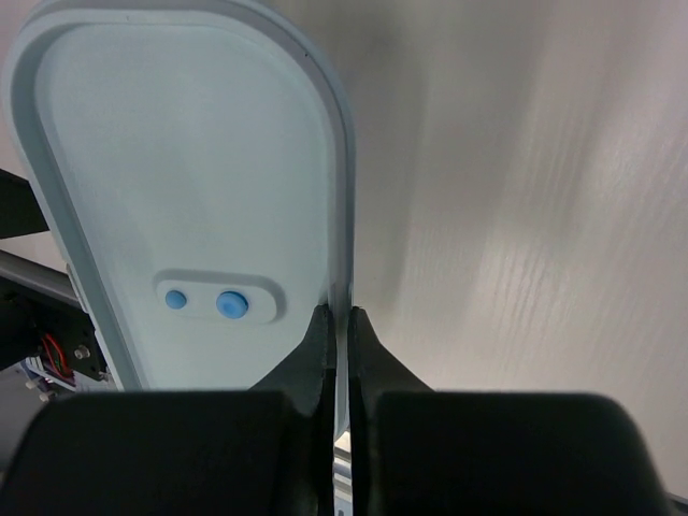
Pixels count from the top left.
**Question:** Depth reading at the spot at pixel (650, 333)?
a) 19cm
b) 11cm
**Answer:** a) 19cm

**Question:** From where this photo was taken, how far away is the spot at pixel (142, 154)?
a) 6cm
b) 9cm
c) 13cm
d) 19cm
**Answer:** c) 13cm

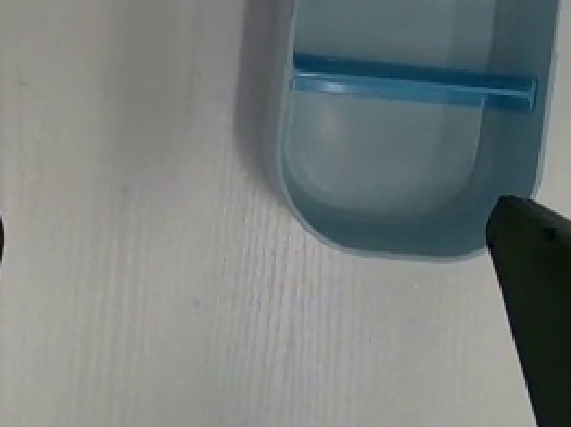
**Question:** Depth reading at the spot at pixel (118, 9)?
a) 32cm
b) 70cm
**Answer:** a) 32cm

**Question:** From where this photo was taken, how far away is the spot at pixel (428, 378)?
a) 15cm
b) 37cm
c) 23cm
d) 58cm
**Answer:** b) 37cm

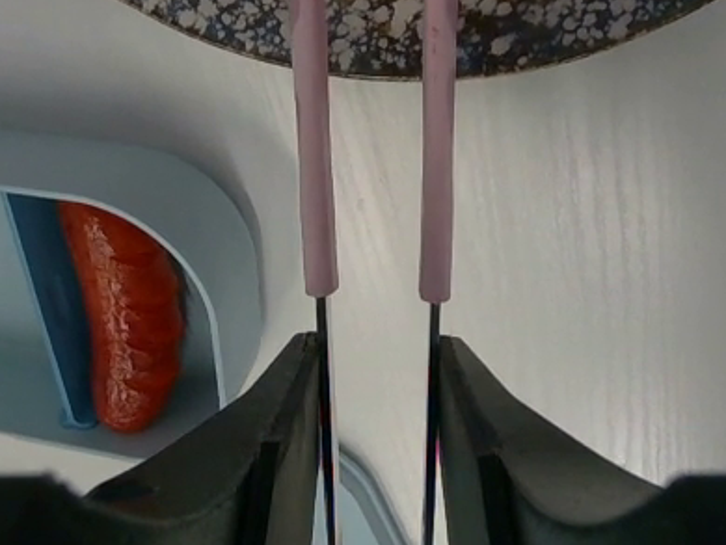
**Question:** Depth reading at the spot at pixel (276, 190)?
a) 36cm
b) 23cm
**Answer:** b) 23cm

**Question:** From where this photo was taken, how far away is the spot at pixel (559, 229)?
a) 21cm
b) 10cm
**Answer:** a) 21cm

